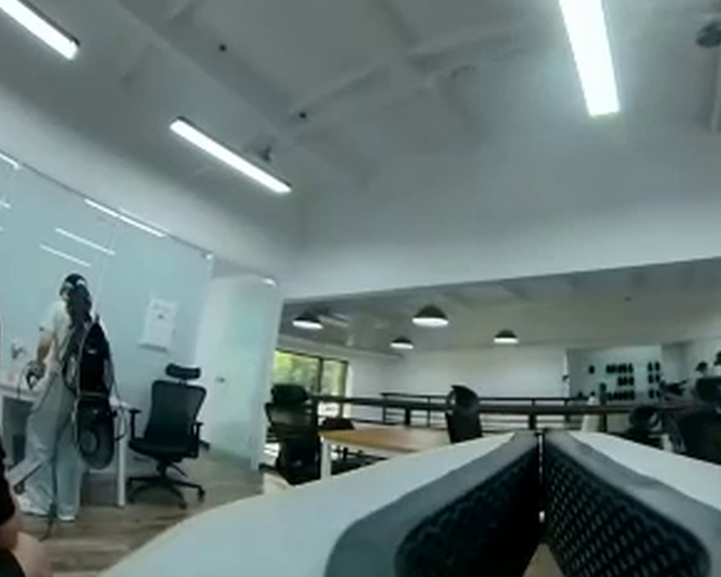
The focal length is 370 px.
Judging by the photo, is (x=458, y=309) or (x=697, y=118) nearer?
(x=697, y=118)

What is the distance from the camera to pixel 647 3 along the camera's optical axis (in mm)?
1660

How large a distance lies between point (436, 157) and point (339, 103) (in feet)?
4.039

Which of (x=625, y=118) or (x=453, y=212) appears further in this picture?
(x=453, y=212)

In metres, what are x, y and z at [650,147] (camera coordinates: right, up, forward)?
(2.489, 1.279, 2.518)

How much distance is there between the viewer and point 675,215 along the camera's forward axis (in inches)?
89.60

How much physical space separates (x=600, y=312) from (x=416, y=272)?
290.1 centimetres

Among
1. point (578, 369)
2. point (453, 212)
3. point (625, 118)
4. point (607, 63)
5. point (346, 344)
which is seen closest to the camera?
point (607, 63)

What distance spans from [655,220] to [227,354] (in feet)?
17.664

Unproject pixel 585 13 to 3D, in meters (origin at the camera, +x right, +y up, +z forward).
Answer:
(0.947, 1.331, 1.286)

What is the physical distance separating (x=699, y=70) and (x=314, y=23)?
3.295 m

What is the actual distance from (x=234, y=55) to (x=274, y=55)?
1.337 ft

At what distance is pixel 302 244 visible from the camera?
5.304 metres

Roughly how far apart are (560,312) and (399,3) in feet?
14.216

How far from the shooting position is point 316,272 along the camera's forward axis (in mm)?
4944

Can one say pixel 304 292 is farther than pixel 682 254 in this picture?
Yes

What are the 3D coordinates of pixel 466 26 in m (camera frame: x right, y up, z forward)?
(0.668, 2.063, 2.501)

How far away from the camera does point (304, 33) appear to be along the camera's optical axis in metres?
2.990

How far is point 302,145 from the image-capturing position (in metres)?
4.135

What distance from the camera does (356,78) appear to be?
3.294 meters

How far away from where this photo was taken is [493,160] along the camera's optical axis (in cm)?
361.6

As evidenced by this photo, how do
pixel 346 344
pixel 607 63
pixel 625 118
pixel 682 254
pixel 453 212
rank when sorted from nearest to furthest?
1. pixel 607 63
2. pixel 682 254
3. pixel 625 118
4. pixel 453 212
5. pixel 346 344

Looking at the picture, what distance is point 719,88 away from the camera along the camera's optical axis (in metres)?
1.739
